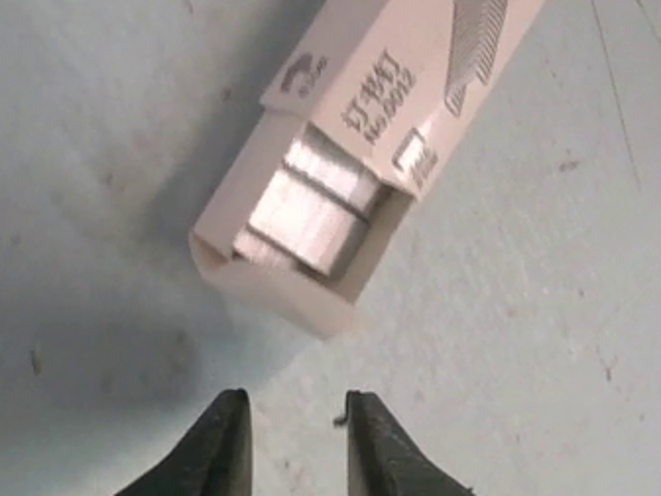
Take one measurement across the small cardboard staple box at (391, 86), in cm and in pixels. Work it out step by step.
True size ≈ 3.2 cm
Edge pixels: (306, 35), (464, 130)
Size in the image = √((464 - 306)² + (130 - 35)²) = 184 px
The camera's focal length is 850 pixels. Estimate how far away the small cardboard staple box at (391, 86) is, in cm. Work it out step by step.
Depth = focal length · true size / size in the image = 850 · 3.2 / 184 = 14.8 cm
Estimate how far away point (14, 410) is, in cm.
13.6
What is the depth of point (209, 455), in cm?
10.8
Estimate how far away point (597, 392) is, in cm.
21.8
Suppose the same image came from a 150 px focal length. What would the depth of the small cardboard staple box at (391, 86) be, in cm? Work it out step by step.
Depth = focal length · true size / size in the image = 150 · 3.2 / 184 = 2.6 cm
